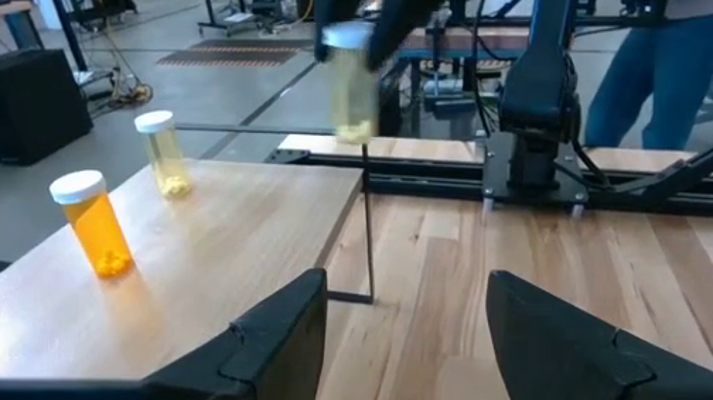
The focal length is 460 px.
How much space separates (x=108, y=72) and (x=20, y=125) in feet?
4.20

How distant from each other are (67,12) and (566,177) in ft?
14.58

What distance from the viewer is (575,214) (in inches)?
21.15

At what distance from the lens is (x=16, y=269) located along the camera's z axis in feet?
0.96

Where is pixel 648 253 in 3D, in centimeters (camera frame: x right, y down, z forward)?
(31.3, 5.8, 47.5)

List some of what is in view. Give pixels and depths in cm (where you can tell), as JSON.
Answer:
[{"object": "light-wood shelf", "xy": [244, 209], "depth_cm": 33.2}, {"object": "white cap", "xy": [347, 36], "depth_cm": 19.3}, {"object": "orange bottle", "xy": [96, 224], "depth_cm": 26.6}, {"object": "person", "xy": [654, 53]}]

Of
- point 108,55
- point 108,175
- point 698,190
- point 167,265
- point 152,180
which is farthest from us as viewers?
point 108,55

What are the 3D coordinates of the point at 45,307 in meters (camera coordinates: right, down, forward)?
(-0.174, 0.060, 0.260)

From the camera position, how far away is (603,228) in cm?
51.8

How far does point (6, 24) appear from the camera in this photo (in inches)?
124.21

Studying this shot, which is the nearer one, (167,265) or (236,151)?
(167,265)

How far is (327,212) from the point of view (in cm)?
32.3

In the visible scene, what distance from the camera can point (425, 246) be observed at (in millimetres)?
516

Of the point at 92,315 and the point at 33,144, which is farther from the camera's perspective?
the point at 33,144

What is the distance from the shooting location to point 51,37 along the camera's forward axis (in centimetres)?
405.0

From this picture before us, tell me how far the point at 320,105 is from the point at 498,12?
6.394 ft

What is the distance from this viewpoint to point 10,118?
2.59 meters

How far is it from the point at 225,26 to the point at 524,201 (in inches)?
212.26
